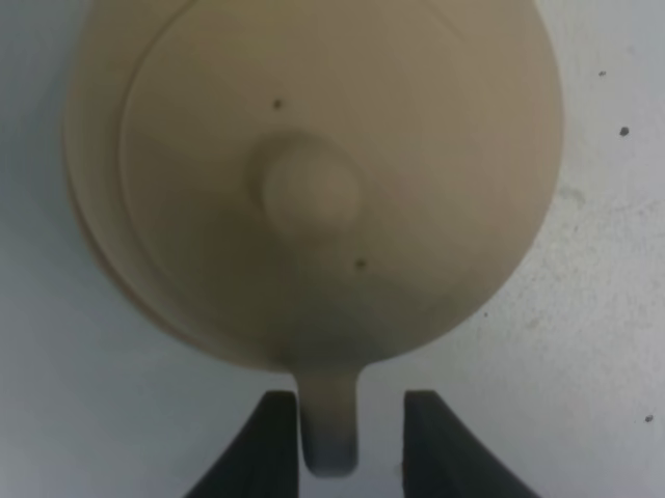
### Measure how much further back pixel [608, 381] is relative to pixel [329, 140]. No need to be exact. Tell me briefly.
My estimate is 6 centimeters.

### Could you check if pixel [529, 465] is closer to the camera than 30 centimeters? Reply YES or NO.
YES

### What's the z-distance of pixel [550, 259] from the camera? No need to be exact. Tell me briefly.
17 centimeters, roughly.

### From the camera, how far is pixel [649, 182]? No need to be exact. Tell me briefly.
That's 16 centimeters.

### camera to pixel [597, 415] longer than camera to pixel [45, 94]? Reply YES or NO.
YES

